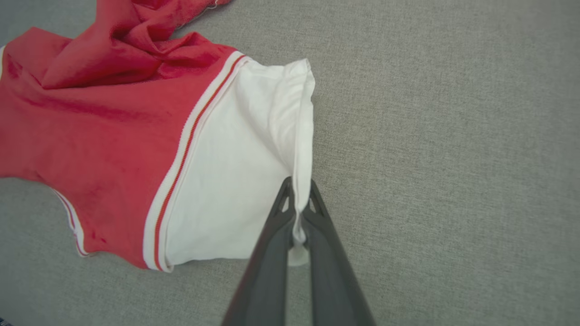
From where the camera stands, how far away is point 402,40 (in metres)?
0.193

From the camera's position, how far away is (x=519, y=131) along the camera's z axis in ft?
0.535

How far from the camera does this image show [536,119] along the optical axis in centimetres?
16.5

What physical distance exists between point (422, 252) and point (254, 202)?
0.117 m

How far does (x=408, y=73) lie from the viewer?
182 millimetres

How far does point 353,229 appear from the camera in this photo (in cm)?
15.6

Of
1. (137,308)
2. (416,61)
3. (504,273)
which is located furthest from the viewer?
(416,61)

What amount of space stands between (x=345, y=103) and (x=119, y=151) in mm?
179

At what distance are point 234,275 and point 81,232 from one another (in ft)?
0.419

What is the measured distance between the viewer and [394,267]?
14.8cm

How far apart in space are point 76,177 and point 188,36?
0.146 meters

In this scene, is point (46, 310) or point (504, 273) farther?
point (46, 310)

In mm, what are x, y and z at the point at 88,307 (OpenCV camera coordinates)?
(-160, 116, 168)

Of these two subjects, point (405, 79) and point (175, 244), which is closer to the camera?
point (175, 244)

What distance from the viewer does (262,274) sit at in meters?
0.059

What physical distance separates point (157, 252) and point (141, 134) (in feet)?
0.293

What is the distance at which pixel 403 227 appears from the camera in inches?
6.00

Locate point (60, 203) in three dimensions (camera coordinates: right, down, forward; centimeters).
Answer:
(-20.0, 3.6, 18.6)

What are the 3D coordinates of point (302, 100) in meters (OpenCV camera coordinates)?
(0.007, -0.035, 0.127)

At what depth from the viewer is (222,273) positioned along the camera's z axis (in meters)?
0.159

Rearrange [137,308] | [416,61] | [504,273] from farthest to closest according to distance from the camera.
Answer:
[416,61] → [137,308] → [504,273]

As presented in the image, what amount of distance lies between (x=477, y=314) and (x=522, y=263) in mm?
46

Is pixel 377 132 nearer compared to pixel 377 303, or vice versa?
pixel 377 303
